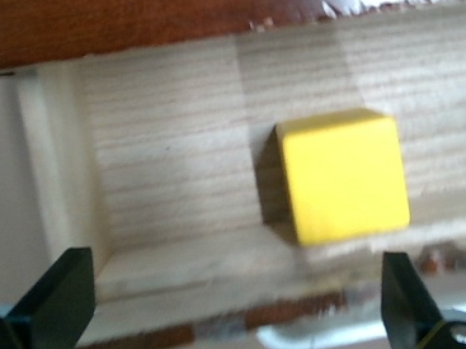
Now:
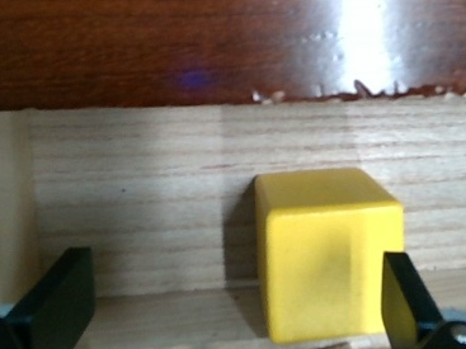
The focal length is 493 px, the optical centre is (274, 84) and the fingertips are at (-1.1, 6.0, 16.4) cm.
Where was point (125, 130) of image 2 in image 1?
[163, 97]
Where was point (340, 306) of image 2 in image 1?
[355, 210]
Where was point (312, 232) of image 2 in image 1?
[322, 147]
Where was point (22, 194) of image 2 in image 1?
[88, 156]
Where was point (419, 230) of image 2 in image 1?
[425, 156]
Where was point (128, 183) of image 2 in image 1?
[171, 141]
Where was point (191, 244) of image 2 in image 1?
[229, 188]
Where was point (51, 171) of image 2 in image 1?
[108, 139]
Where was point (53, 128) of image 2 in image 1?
[106, 103]
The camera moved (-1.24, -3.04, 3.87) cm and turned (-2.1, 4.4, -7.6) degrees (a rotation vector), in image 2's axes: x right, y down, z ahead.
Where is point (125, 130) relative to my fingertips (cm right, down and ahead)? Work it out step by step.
Match in image 1: (163, 97)
Lens distortion: small
With the camera's turn undone = (163, 97) rotated by (2.1, -4.4, 7.6) degrees = (123, 61)
Disparity in y = 61 − 130 = -69 px
Pixels from centre = 61 − 84 = -23 px
Depth = (focal length × move down − pixels from centre × move ahead) ÷ disparity = (493 × (-3.04) − (-23) × 3.87) ÷ (-69) = (-1498.72 − (-89.01)) ÷ (-69) = -1409.71 ÷ (-69) = 20.4 cm
Right of the camera = (x − centre x) × depth ÷ focal length = (125 − 274) × 20.4 ÷ 493 = -6.2 cm
Down from the camera = (y − centre y) × depth ÷ focal length = (130 − 84) × 20.4 ÷ 493 = 1.9 cm
From the fingertips = (right, down, depth) − fingertips = (-6.2, 1.9, 20.4) − (-1.1, 6.0, 16.4) = (-5.1, -4.1, 4.0) cm
Would closing now pinch that exact spot? no
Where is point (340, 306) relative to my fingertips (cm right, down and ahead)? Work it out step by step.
Match in image 1: (355, 210)
Lens distortion: small
With the camera's turn undone = (355, 210) rotated by (2.1, -4.4, 7.6) degrees = (300, 197)
Disparity in y = 197 − 306 = -109 px
Pixels from centre = 197 − 84 = 113 px
Depth = (focal length × move down − pixels from centre × move ahead) ÷ disparity = (493 × (-3.04) − 113 × 3.87) ÷ (-109) = (-1498.72 − 437.31) ÷ (-109) = -1936.03 ÷ (-109) = 17.8 cm
Right of the camera = (x − centre x) × depth ÷ focal length = (340 − 274) × 17.8 ÷ 493 = 2.4 cm
Down from the camera = (y − centre y) × depth ÷ focal length = (306 − 84) × 17.8 ÷ 493 = 8.0 cm
From the fingertips = (right, down, depth) − fingertips = (2.4, 8.0, 17.8) − (-1.1, 6.0, 16.4) = (3.5, 2.0, 1.4) cm
Would closing now pinch that exact spot? no
